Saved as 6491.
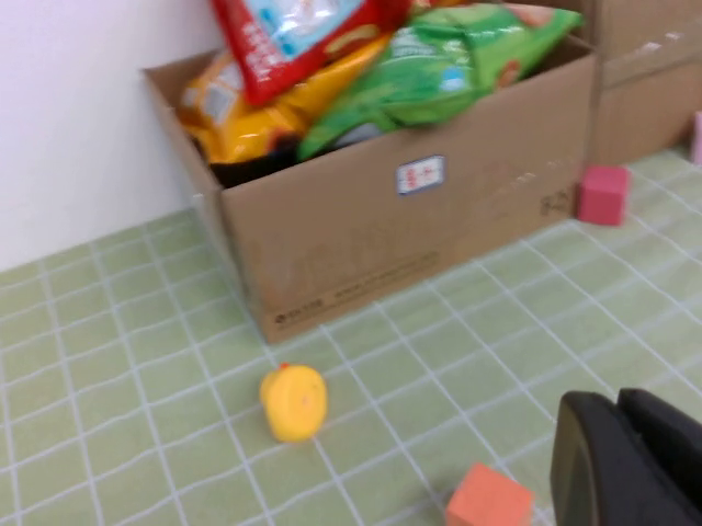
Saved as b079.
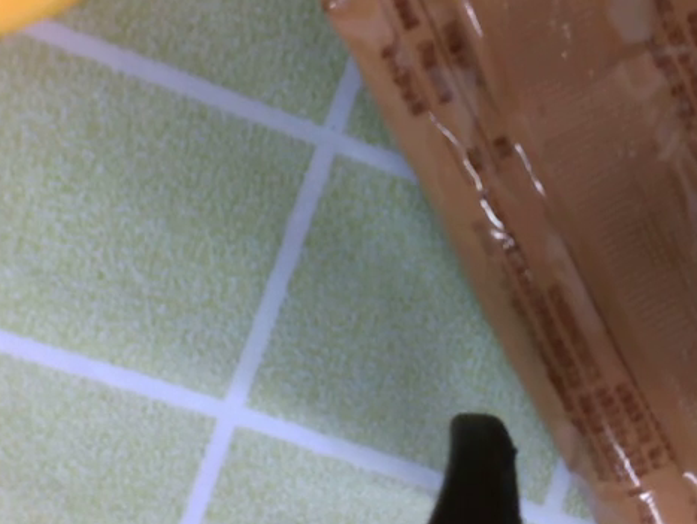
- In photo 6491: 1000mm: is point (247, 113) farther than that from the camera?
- No
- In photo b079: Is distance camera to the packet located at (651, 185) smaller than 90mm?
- No
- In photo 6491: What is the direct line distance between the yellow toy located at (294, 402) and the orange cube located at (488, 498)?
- 137mm
